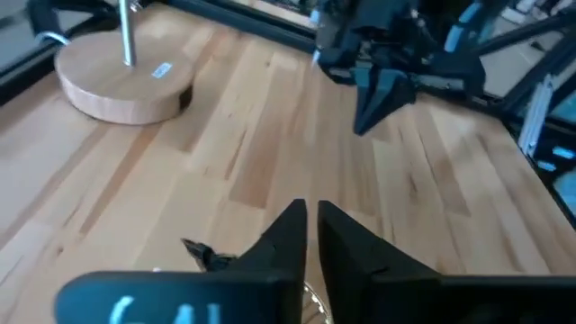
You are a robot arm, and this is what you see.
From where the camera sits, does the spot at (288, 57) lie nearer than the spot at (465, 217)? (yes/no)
no

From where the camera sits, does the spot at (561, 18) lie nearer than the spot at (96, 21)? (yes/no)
no

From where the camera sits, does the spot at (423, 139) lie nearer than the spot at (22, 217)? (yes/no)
no

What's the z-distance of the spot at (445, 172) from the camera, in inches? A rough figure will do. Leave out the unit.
17

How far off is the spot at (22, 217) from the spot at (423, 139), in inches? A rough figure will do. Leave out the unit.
20

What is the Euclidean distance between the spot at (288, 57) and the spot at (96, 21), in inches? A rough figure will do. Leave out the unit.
12

